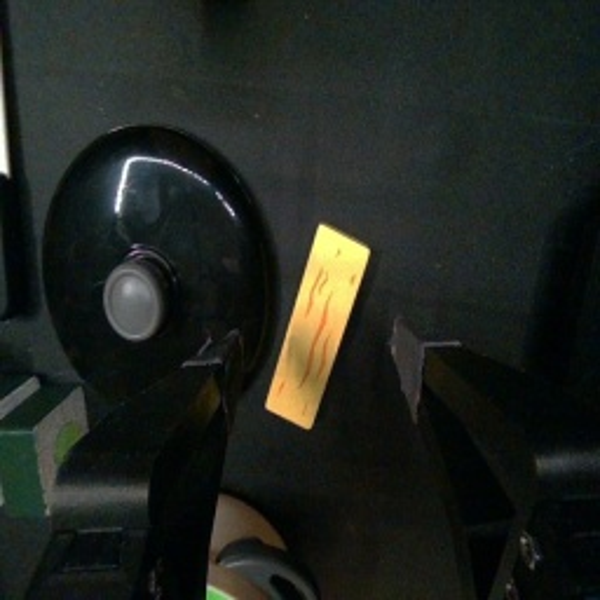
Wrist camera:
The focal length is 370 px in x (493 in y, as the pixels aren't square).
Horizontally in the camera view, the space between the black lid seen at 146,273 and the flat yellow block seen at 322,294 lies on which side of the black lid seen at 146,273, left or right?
right
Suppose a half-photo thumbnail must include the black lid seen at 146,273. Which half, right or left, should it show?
left
